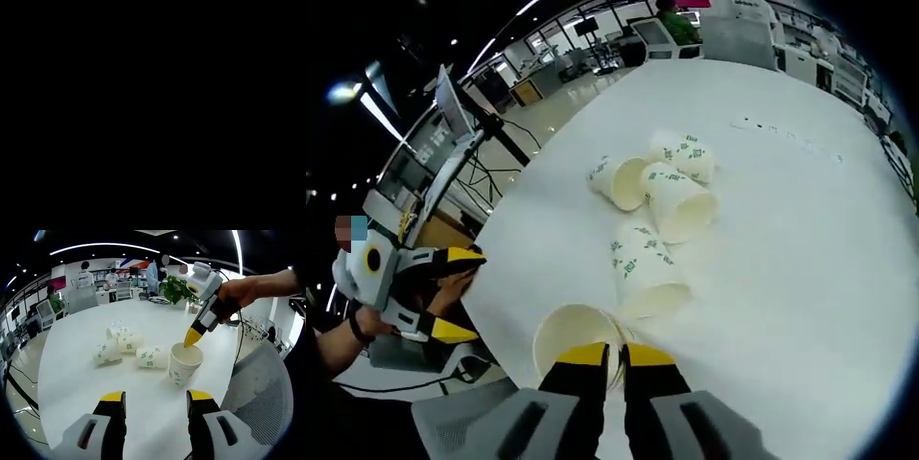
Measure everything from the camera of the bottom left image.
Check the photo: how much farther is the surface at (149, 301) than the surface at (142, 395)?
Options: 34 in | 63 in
34 in
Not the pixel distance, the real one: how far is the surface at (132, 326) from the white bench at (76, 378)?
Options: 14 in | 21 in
14 in
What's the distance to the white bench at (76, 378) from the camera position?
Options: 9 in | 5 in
9 in
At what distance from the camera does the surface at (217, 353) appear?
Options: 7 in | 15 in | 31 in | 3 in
15 in
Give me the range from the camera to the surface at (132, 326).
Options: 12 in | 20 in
20 in
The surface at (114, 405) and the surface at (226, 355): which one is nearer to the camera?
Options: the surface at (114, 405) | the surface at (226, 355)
the surface at (114, 405)
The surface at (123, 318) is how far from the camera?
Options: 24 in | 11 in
24 in
